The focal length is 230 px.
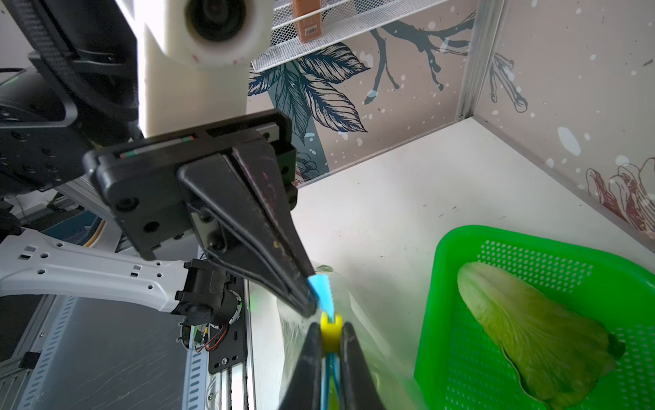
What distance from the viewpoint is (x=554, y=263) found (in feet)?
1.13

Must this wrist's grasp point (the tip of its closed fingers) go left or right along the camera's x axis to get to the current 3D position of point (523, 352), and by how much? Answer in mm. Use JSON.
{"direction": "right", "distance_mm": 237}

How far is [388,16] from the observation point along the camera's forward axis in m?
0.41

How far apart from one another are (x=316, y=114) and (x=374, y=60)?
0.18 meters

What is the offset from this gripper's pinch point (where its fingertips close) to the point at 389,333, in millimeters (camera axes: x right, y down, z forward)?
(105, 162, 305)

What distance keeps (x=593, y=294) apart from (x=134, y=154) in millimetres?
545

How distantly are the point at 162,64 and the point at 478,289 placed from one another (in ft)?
1.38

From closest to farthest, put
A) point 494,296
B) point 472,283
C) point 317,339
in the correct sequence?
point 317,339, point 494,296, point 472,283

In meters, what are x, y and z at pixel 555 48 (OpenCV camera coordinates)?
(0.459, -0.290, 0.463)

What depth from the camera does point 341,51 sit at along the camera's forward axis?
52.1 cm

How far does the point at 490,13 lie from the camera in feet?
1.74

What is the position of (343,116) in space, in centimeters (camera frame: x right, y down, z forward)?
(4.1, -21.9, 62.6)

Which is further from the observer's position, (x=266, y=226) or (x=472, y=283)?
(x=472, y=283)

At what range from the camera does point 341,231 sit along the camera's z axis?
1.783ft

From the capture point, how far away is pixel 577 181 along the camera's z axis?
499 mm

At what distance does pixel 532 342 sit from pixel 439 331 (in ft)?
0.34

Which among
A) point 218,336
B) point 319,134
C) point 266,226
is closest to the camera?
point 266,226

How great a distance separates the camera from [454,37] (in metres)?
0.57

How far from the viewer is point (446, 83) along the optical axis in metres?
0.65

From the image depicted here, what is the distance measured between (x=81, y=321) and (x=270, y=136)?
76.4 centimetres

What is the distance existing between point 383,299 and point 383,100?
474 mm

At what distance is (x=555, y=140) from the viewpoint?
0.52 meters

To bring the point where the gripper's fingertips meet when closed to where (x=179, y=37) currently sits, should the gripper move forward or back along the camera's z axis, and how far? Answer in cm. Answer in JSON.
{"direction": "back", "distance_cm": 2.3}

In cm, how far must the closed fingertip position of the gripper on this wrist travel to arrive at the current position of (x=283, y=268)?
3.2

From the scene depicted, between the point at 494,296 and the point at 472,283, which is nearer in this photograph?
the point at 494,296

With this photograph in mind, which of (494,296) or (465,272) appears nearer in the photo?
(494,296)

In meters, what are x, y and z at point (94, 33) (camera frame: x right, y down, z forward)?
(-0.124, -0.083, 0.121)
